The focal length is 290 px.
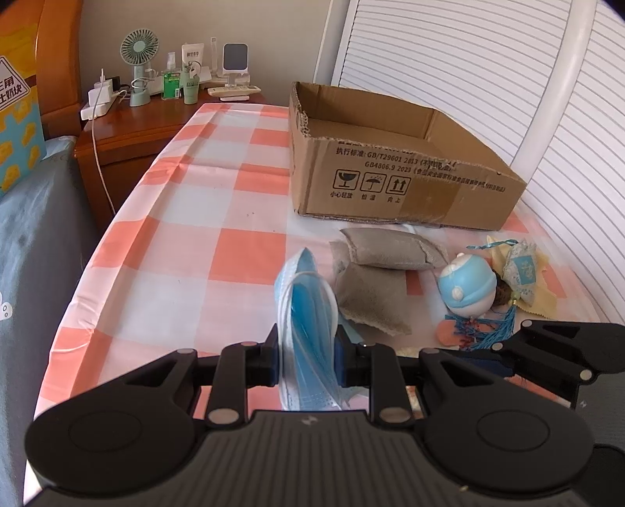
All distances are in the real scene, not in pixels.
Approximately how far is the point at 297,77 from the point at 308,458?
113.1 centimetres

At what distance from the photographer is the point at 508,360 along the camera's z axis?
0.129 m

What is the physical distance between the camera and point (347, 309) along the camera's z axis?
0.177m

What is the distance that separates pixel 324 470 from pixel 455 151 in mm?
459

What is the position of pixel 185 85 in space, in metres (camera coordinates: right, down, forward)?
(-0.294, -0.418, 0.554)

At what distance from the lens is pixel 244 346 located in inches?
3.90

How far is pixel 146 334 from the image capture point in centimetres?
15.9

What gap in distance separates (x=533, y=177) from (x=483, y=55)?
302 millimetres

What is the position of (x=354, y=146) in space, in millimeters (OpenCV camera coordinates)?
(35, -89, 210)

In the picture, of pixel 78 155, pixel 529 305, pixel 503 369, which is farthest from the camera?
pixel 78 155

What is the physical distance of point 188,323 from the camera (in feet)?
0.563

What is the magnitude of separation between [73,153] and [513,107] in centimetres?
93.2

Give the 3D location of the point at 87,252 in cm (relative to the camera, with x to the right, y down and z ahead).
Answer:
(-47.9, -2.0, 49.4)

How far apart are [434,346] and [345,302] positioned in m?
0.075

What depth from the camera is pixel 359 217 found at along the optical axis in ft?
0.875

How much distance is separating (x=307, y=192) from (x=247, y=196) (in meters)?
0.067

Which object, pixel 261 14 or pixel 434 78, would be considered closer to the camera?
pixel 434 78

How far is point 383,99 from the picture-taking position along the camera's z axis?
0.407m

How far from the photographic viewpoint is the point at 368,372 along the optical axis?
0.093 meters

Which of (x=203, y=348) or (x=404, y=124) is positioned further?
(x=404, y=124)

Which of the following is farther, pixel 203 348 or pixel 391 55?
pixel 391 55

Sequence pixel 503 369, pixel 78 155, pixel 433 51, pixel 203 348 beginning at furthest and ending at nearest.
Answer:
pixel 433 51, pixel 78 155, pixel 203 348, pixel 503 369

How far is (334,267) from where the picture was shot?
0.705 ft
